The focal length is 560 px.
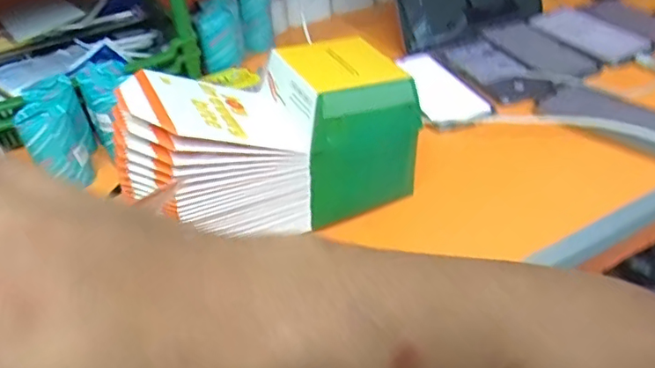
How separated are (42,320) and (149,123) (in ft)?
0.85

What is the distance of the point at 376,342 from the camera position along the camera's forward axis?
7.72 inches

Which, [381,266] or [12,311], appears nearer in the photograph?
[12,311]

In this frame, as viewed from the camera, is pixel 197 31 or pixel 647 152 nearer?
pixel 647 152

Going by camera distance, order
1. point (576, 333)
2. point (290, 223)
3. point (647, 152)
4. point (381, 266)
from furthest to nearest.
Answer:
point (647, 152), point (290, 223), point (576, 333), point (381, 266)

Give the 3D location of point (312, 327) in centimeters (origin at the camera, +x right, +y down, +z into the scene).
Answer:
(-0.5, 4.8, 18.6)

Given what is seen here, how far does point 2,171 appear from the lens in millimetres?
189

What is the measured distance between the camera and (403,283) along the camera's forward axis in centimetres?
21.3

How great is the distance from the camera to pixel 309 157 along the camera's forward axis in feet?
1.47

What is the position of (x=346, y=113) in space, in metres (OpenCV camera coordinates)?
(0.015, -0.056, 0.440)

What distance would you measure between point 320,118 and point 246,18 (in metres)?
0.40

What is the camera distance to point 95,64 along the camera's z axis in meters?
0.61

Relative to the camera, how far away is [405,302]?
0.21 m

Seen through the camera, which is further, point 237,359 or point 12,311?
point 237,359

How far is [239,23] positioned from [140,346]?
66.5cm

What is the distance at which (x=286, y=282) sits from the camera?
0.619ft

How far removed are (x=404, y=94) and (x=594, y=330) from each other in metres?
0.25

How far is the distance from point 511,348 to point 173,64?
1.826 ft

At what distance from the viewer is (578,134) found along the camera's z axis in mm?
581

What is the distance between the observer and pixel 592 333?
0.26 meters

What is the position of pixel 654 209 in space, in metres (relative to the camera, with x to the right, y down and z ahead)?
(0.326, 0.026, 0.559)

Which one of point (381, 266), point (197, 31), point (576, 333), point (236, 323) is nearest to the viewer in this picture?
point (236, 323)

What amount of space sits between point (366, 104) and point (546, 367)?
255 mm
